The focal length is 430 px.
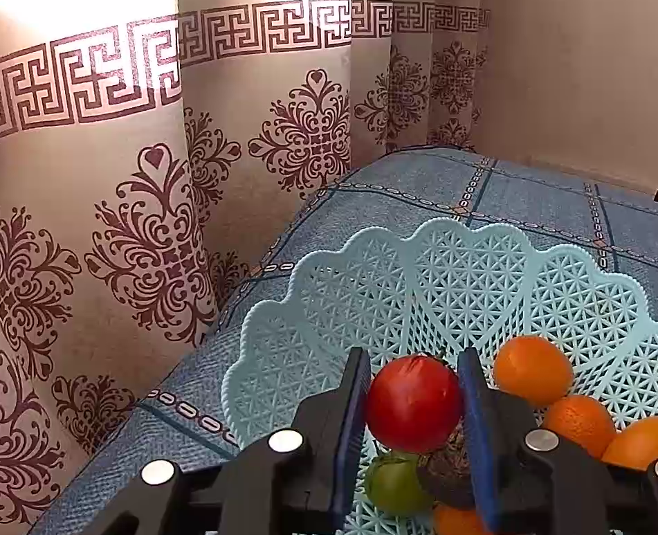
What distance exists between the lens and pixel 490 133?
3.752 feet

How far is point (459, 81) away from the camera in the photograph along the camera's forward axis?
75.2cm

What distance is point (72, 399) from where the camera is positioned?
299mm

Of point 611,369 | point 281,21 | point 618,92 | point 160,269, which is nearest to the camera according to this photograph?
point 611,369

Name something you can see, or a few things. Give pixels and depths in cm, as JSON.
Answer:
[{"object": "patterned curtain", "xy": [68, 216], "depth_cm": 23.6}, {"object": "pale turquoise lattice basket", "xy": [471, 278], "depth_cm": 24.0}, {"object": "green fruit", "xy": [394, 486], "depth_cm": 14.7}, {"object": "red tomato", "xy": [413, 402], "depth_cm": 10.2}]

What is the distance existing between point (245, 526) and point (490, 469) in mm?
46

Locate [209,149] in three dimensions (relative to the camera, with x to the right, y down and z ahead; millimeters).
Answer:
(-121, -113, 398)

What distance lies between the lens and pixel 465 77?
2.458ft

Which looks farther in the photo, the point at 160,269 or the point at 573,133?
the point at 573,133

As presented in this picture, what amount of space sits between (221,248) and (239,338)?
0.742 feet

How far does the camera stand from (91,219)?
0.234m

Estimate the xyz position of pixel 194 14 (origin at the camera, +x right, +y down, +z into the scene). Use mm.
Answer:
(-129, -216, 314)

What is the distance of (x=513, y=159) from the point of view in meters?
1.153

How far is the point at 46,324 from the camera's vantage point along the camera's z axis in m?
0.271

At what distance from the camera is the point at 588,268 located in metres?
0.211

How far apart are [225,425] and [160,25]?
208 mm

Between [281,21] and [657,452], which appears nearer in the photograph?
[657,452]

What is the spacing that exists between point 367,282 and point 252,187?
252 millimetres
